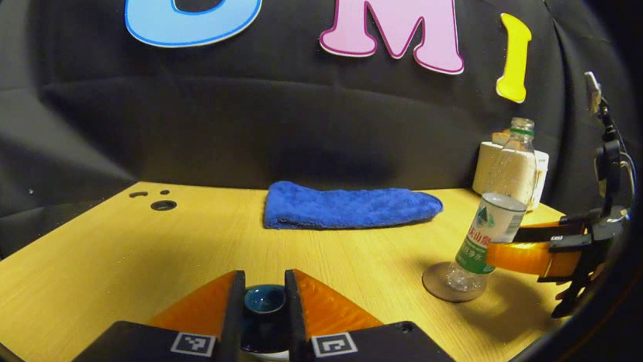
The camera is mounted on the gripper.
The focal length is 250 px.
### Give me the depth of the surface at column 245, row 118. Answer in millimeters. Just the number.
458

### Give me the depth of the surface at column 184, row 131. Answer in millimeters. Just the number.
450

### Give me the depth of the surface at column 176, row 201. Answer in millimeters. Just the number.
472

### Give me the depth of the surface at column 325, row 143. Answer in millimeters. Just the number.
517

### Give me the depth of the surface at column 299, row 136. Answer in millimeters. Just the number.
498

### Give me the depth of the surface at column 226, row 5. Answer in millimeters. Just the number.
327

